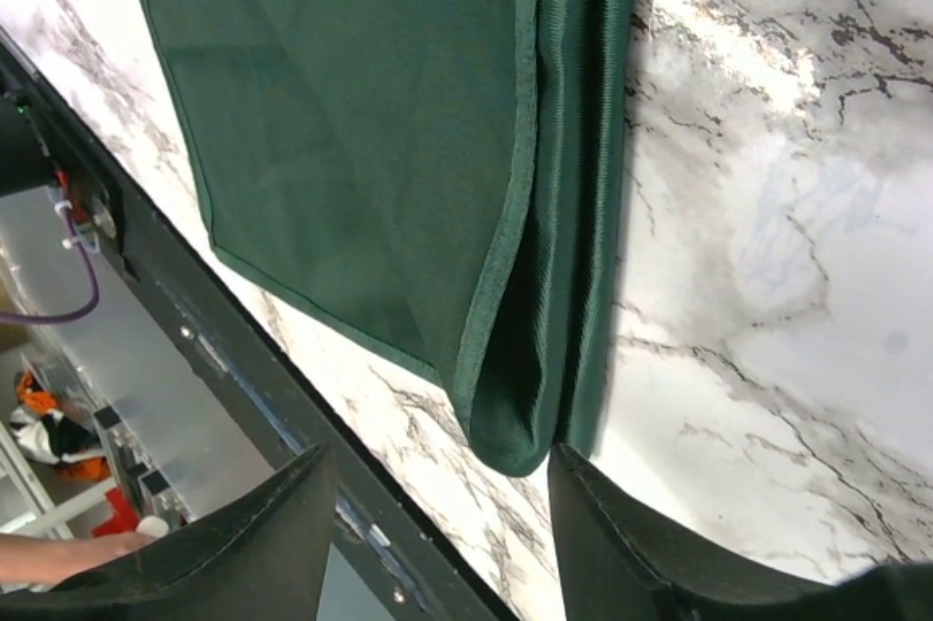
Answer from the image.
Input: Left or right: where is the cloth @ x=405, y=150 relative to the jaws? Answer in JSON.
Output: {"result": "left"}
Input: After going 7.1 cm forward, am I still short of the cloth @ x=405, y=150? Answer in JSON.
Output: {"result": true}
